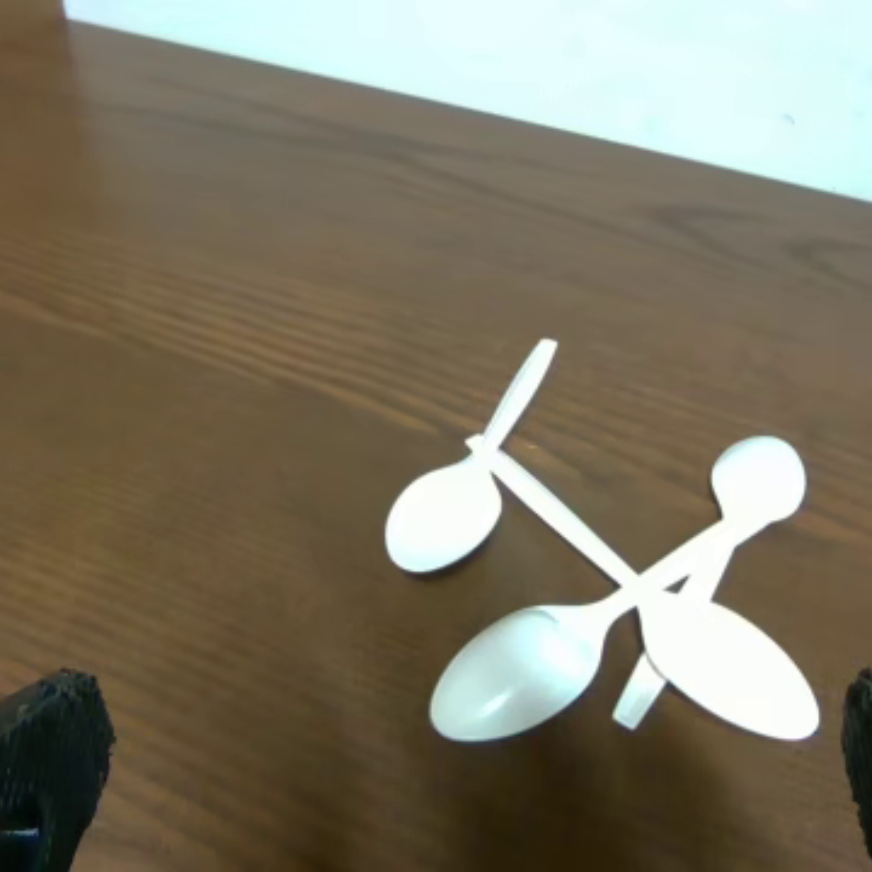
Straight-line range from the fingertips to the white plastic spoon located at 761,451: 283 millimetres.
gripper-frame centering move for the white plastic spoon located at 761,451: Right: 130 millimetres; down: 86 millimetres.
